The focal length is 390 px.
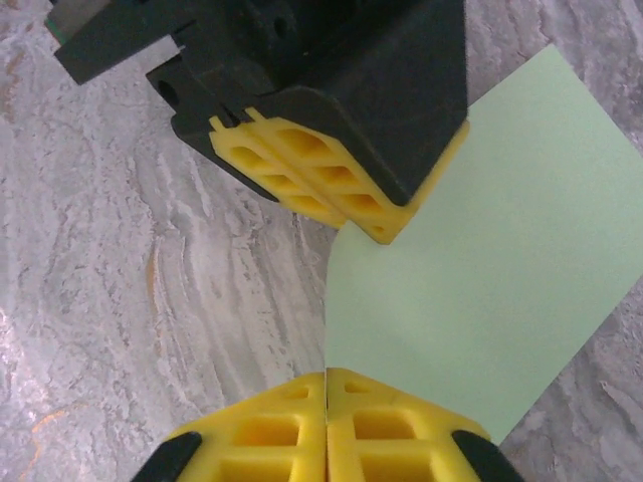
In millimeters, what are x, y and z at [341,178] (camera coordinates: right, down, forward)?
(4, -15, 94)

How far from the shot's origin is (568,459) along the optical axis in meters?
0.142

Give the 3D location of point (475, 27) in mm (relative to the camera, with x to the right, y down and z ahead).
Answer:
(77, -108, 196)

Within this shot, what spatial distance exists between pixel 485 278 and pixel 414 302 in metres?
0.032

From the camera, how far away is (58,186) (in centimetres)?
14.6

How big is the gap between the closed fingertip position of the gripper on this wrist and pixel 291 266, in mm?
63

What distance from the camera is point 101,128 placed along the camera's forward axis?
0.509 feet

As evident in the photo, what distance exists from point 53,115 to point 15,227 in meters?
0.047

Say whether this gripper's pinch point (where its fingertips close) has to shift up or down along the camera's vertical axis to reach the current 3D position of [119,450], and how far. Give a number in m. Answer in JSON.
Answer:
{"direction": "down", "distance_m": 0.032}

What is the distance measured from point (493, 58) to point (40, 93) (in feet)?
0.666

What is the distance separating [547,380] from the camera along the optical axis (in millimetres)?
150

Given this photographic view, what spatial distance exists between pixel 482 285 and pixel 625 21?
0.585 feet

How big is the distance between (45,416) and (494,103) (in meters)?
0.216

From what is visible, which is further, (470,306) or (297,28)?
(470,306)

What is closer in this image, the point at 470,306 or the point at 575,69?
the point at 470,306

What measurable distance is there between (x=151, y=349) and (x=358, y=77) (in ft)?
0.376

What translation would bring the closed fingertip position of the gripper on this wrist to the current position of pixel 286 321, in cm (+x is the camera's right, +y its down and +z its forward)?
(-1.4, -0.6, 5.0)

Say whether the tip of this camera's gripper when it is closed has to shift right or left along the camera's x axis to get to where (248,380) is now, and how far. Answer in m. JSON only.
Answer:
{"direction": "left", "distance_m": 0.027}

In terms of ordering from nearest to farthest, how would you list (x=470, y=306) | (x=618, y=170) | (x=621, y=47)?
(x=470, y=306) < (x=618, y=170) < (x=621, y=47)

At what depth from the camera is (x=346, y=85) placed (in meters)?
0.065

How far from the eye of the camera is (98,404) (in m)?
0.128

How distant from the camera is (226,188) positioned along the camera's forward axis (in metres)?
0.155

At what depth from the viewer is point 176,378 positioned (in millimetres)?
133

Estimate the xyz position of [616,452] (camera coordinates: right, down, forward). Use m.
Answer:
(0.110, 0.079, 0.145)

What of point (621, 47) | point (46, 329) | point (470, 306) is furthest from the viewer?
point (621, 47)

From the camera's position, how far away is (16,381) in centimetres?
12.7

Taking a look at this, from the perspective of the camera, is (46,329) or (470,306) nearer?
(46,329)
